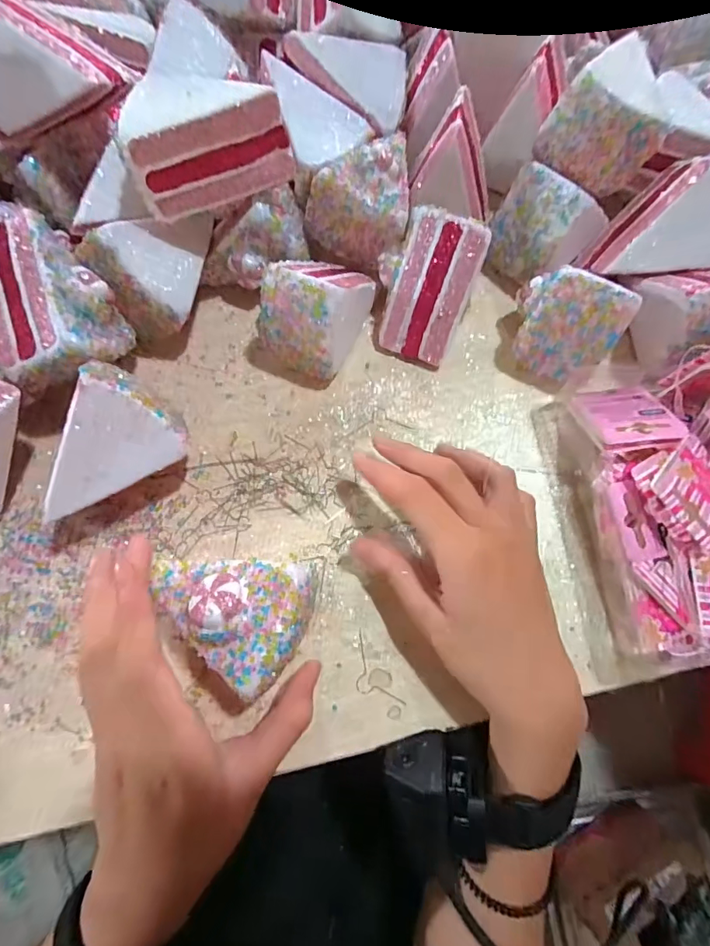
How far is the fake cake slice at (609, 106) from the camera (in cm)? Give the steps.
Edges: (638, 36), (551, 169)
Actual span ≈ 9.9 cm
Span in the image = √((638 − 551)² + (169 − 36)²) = 159 px
Focal length ≈ 460 px
Depth = focal length × actual span / span in the image = 460 × 9.9 / 159 = 28.6 cm
